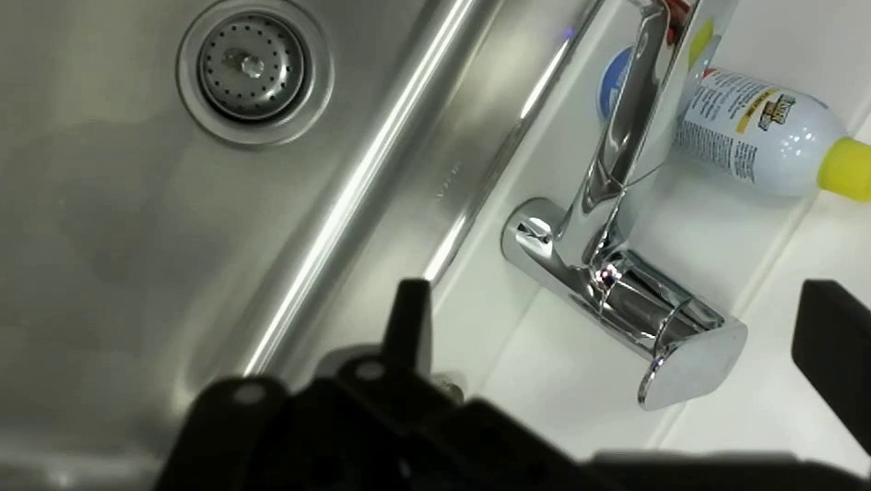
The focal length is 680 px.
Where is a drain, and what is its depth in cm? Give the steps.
Position in the image: (255, 62)
Edge pixels: (177, 68), (331, 68)
Size in the image = 331 - 177 = 154 px
Physical size ~ 11.2 cm
Depth = focal length * physical size / size in the image = 680 * 11.2 / 154 = 49.5 cm
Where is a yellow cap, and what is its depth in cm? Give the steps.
Position in the image: (858, 165)
Edge pixels: (845, 195), (865, 144)
Size in the image = sqrt((865 - 845)**2 + (195 - 144)**2) = 55 px
Physical size ~ 3.2 cm
Depth = focal length * physical size / size in the image = 680 * 3.2 / 55 = 39.6 cm
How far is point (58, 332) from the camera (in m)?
0.527
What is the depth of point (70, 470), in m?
0.578
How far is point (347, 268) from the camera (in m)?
0.558
